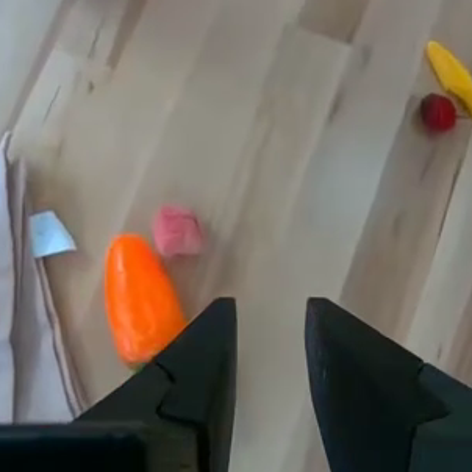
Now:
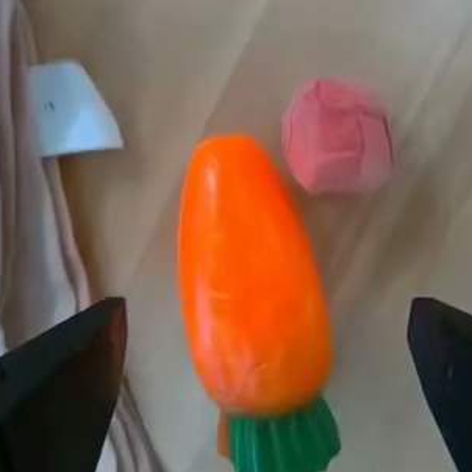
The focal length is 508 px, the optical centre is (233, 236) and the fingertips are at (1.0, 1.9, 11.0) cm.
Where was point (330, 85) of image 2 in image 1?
[167, 207]
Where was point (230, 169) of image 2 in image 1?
[129, 251]
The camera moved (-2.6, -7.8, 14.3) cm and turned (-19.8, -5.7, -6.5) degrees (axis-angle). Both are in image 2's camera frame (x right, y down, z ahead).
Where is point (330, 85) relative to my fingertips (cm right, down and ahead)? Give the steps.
In image 1: (167, 207)
Lens distortion: small
Corrected for the turn = (167, 207) rotated by (19.8, 5.7, 6.5) degrees = (229, 16)
Disparity in x = 229 - 330 = -101 px
Pixels from centre = 229 - 233 = -4 px
Depth = (focal length * move right - pixels from centre * move ahead) / disparity = (508 * (-2.6) - (-4) * 14.3) / (-101) = (-1320.8 - (-57.2)) / (-101) = -1263.6 / (-101) = 12.5 cm
Right of the camera = (x - centre x) * depth / focal length = (330 - 233) * 12.5 / 508 = 2.4 cm
Down from the camera = (y - centre y) * depth / focal length = (85 - 236) * 12.5 / 508 = -3.7 cm
Offset = (right, down, depth) - fingertips = (2.4, -3.7, 12.5) - (1.0, 1.9, 11.0) = (1.4, -5.6, 1.5) cm
Between the fingers? no
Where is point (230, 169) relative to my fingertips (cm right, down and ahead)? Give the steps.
In image 1: (129, 251)
Lens distortion: small
Corrected for the turn = (129, 251) rotated by (19.8, 5.7, 6.5) degrees = (186, 62)
Disparity in y = 62 - 169 = -107 px
Pixels from centre = 62 - 236 = -174 px
Depth = (focal length * move down - pixels from centre * move ahead) / disparity = (508 * (-7.8) - (-174) * 14.3) / (-107) = (-3962.4 - (-2488.2)) / (-107) = -1474.2 / (-107) = 13.8 cm
Right of the camera = (x - centre x) * depth / focal length = (230 - 233) * 13.8 / 508 = -0.1 cm
Down from the camera = (y - centre y) * depth / focal length = (169 - 236) * 13.8 / 508 = -1.8 cm
Offset = (right, down, depth) - fingertips = (-0.1, -1.8, 13.8) - (1.0, 1.9, 11.0) = (-1.1, -3.7, 2.8) cm
Between the fingers? no
